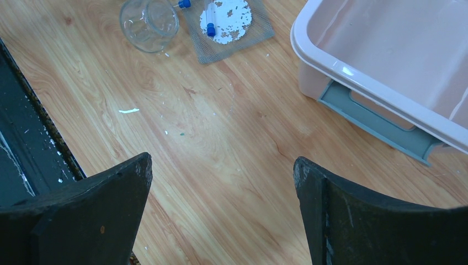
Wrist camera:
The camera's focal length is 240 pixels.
Is the pink bin near x=381, y=49 on the right-hand or left-hand side of the blue cap near x=210, y=27 in this picture?
Answer:
Right
Would a 200 mm advance along the gripper axis move the fingertips beyond the level of the blue cap near x=210, y=27? (Y/N)
Answer:
N
